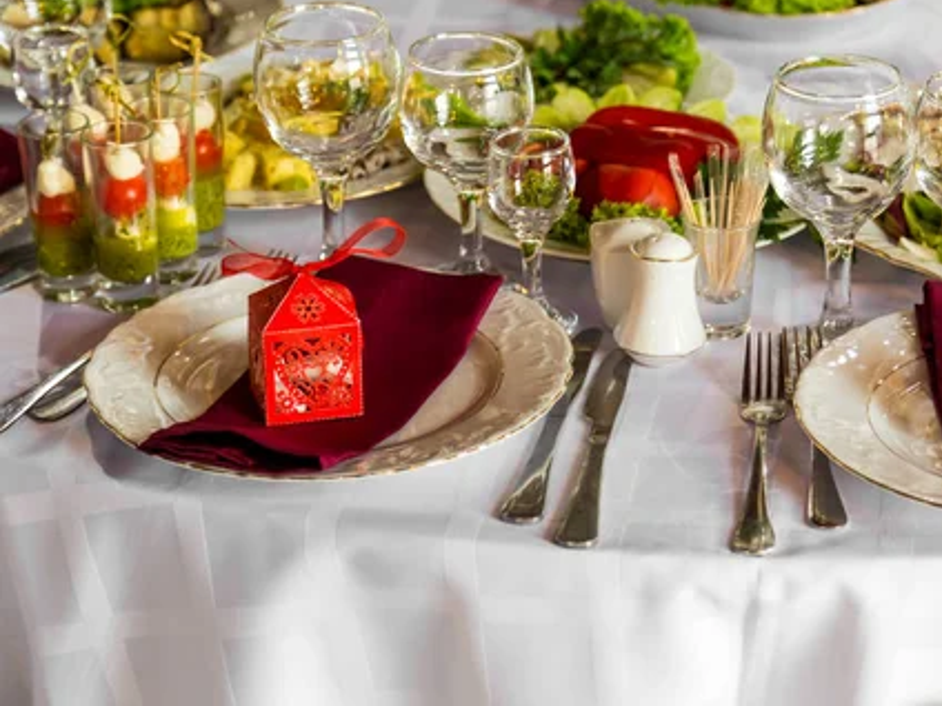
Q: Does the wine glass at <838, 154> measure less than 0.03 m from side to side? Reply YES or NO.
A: NO
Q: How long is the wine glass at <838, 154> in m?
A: That's around 0.15 m.
